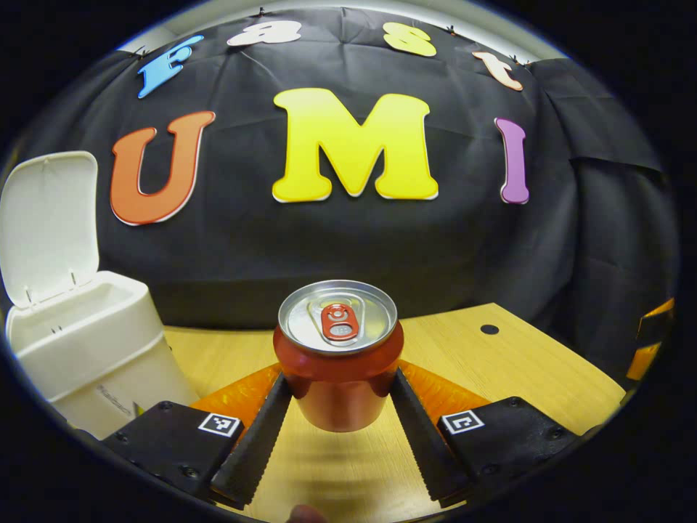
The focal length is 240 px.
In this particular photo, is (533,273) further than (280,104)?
Yes

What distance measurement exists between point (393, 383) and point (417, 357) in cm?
35.5

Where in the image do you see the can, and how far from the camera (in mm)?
[339, 356], 81 mm

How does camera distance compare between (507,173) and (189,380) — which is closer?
(189,380)

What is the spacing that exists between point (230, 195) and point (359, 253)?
28.4cm

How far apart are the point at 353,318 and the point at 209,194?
43.2cm

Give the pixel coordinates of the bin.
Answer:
(91,349)

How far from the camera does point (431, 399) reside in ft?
0.28

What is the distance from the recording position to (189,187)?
1.200ft

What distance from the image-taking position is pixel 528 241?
0.53 m

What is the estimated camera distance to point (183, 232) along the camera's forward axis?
38.3 cm

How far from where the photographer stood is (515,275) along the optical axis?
0.56m

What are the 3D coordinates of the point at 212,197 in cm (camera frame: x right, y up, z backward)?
(-26.4, 14.2, -38.1)

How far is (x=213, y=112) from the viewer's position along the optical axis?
336 mm

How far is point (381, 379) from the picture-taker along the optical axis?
0.09 metres

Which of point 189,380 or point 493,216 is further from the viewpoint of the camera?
point 493,216

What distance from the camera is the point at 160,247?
1.235ft

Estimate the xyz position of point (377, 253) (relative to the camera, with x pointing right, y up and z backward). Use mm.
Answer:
(57, 17, -459)

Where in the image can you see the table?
[536, 370]

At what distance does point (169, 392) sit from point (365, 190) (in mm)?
455
